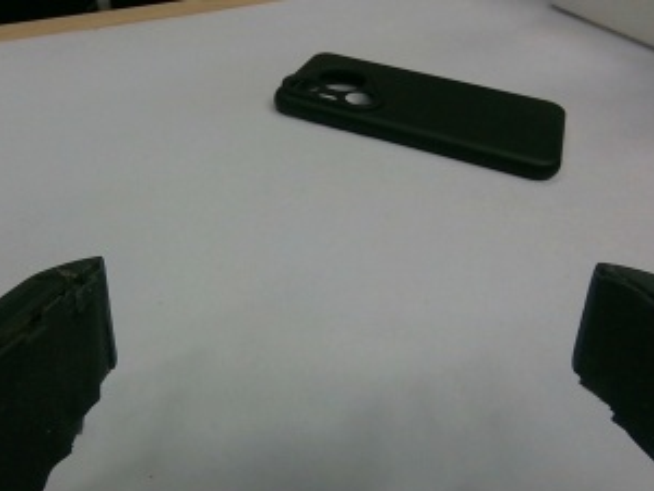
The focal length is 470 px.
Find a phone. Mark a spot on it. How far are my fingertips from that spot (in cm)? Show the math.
Where the fingertips would meet: at (340, 292), depth: about 11.4 cm
Phone: at (489, 127), depth: about 26.4 cm
Forward = object depth - fingertip depth = 26.4 - 11.4 = 15.0 cm
Right of the fingertips: about 9.7 cm
Down from the fingertips: about -8.3 cm
Total distance = sqrt(forward^2 + right^2 + down^2) = sqrt(15.0^2 + 9.7^2 + (-8.3)^2) = 19.7 cm
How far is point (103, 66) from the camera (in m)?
0.321
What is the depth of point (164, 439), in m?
0.146
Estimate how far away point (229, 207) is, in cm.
22.3
